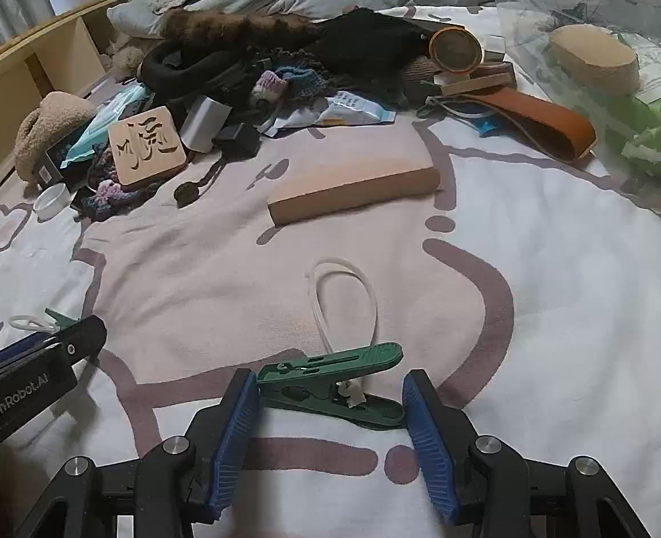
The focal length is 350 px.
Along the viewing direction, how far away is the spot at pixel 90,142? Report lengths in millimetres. ~305 millimetres
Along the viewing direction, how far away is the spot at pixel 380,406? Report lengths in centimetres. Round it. ~11 centimetres
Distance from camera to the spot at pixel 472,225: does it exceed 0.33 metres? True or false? False
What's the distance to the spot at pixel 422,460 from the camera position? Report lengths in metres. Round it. ~0.09 metres
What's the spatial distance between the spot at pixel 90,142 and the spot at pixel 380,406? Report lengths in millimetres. ~393 millimetres
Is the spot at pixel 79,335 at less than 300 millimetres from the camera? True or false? True
